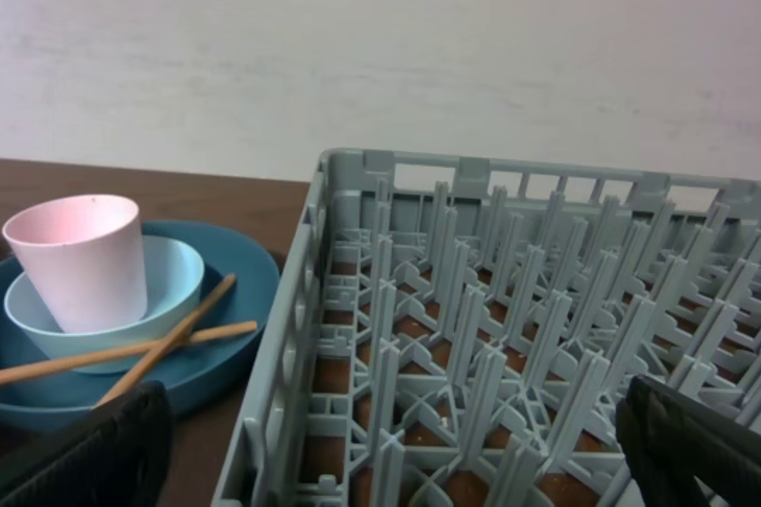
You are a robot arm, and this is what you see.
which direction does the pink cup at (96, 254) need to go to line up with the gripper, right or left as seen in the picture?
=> right
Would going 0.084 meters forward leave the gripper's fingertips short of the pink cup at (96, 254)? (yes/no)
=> yes
